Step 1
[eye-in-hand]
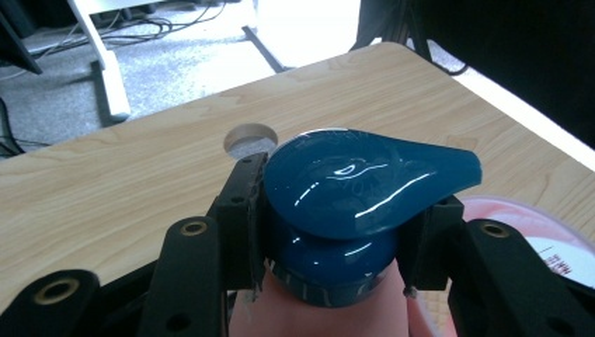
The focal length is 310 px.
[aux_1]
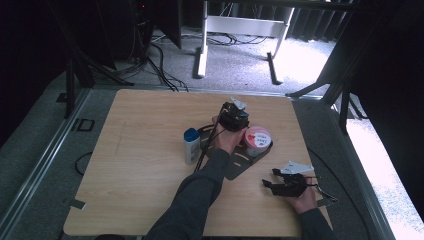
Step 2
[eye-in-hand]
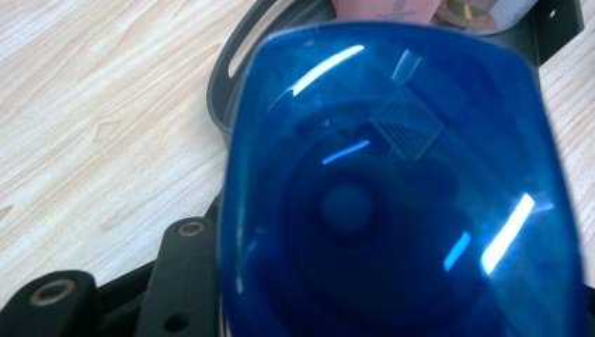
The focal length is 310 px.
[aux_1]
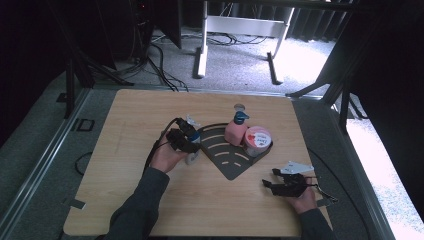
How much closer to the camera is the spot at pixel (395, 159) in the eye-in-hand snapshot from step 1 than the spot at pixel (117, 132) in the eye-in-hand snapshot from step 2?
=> 12.9 centimetres.
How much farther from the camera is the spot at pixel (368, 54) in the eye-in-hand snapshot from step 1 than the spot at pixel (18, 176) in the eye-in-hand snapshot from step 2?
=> 18.6 centimetres.
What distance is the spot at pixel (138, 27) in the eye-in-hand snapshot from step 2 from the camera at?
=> 23.9 centimetres.
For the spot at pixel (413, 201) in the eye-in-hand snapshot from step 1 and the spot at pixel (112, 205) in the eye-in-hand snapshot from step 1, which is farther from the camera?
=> The spot at pixel (112, 205) in the eye-in-hand snapshot from step 1.
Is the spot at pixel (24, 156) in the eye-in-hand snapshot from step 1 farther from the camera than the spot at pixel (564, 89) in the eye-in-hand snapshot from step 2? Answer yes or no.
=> Yes.
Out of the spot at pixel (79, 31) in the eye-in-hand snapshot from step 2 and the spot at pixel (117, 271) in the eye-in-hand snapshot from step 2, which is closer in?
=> The spot at pixel (117, 271) in the eye-in-hand snapshot from step 2.
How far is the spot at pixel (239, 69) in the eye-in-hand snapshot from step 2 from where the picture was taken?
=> 21.8 centimetres.
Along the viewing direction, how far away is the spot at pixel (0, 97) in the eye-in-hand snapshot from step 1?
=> 122.6 centimetres.
